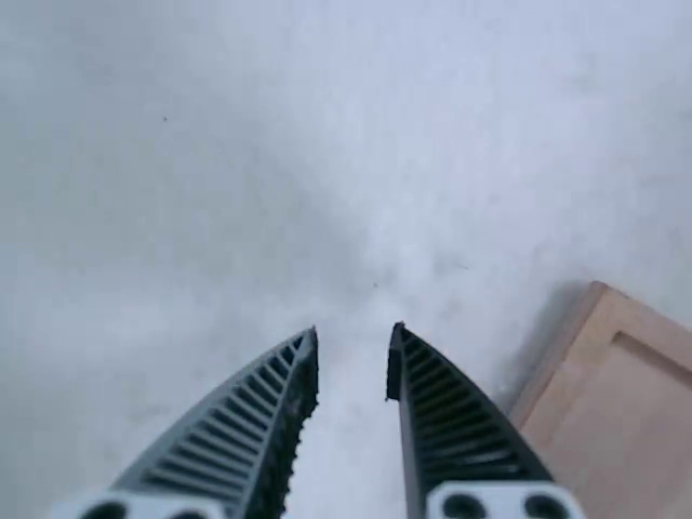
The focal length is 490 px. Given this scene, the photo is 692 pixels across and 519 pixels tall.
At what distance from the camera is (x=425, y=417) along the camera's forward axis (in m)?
0.09

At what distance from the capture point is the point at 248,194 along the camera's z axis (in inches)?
5.25

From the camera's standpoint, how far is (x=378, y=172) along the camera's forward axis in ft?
0.44

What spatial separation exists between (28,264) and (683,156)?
18.3cm

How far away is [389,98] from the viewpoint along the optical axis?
0.427ft

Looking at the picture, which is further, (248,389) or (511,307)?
(511,307)

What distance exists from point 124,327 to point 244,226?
0.04m

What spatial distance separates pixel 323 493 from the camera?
0.482ft

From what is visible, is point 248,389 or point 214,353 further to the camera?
point 214,353

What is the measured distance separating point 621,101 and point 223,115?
10.6 cm

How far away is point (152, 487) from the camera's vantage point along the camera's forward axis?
0.08 metres

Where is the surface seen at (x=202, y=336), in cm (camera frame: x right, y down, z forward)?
(-4.1, 2.2, 13.9)

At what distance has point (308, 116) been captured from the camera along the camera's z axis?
13.1 cm

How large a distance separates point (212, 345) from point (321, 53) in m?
0.09

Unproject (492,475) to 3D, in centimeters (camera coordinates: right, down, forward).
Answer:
(2.4, 3.5, 8.0)

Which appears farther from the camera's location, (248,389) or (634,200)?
(634,200)

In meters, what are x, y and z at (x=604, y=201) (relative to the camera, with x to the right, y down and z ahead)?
(0.071, -0.016, 0.135)

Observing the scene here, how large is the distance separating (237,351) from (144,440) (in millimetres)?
39

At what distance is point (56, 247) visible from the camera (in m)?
0.14

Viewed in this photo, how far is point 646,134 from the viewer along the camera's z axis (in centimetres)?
13.3
